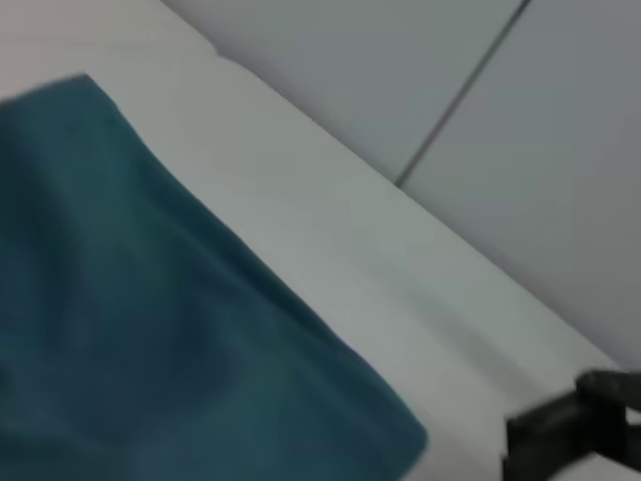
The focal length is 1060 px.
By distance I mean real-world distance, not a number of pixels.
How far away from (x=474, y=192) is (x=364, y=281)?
0.250 meters

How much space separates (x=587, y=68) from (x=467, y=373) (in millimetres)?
316

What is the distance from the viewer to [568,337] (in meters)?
0.826

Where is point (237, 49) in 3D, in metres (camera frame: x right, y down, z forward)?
(-0.074, -0.170, 0.938)

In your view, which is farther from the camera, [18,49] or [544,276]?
[544,276]

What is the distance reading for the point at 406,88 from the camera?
88.9 centimetres

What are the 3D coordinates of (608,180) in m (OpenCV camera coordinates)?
(0.228, -0.048, 0.838)

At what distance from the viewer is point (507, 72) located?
2.808 ft

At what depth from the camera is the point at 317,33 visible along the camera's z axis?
912 millimetres

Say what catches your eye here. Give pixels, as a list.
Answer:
- shirt (54, 328)

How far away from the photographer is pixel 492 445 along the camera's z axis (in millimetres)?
570

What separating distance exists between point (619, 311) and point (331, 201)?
262 mm

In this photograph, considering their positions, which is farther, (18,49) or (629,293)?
(629,293)

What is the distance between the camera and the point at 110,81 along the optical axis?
695 mm

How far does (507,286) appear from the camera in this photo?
2.763ft

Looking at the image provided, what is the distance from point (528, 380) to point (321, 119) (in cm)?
32.7

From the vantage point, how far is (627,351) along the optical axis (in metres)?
0.850

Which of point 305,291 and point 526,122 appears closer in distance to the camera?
point 305,291
